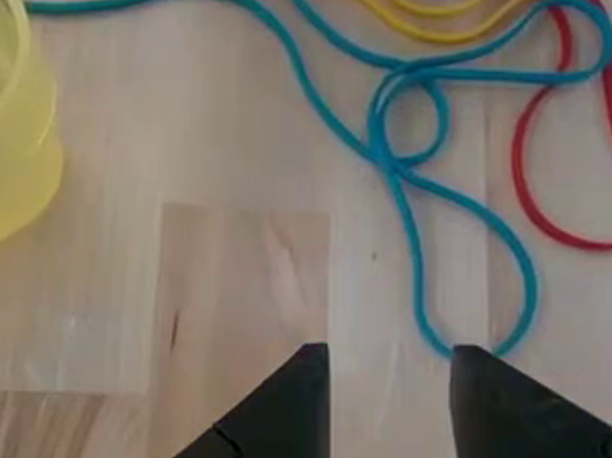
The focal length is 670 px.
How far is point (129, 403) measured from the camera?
160 mm

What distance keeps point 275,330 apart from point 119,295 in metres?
0.039

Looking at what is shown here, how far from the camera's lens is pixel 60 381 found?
159mm

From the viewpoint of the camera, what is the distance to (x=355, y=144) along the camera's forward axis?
180mm

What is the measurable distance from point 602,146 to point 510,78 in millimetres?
33

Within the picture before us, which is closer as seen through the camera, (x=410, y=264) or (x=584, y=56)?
(x=410, y=264)

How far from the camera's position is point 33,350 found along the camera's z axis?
0.160m

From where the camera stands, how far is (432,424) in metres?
0.166

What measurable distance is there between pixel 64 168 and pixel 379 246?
83 mm

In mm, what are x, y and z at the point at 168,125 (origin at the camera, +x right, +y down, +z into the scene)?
(-36, -27, 177)

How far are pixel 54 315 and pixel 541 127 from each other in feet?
0.462

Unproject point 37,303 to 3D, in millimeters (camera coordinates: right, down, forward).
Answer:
(-65, 18, 163)

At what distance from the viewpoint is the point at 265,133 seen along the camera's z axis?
179mm

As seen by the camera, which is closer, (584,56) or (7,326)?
(7,326)

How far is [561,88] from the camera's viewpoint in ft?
0.633

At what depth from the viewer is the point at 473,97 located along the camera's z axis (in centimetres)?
18.9

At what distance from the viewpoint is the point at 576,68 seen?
0.195 metres

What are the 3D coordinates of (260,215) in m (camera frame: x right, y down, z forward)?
(-0.012, -0.003, 0.174)

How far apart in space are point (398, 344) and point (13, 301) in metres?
0.096

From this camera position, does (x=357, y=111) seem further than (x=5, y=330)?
Yes

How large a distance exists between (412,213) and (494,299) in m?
0.032
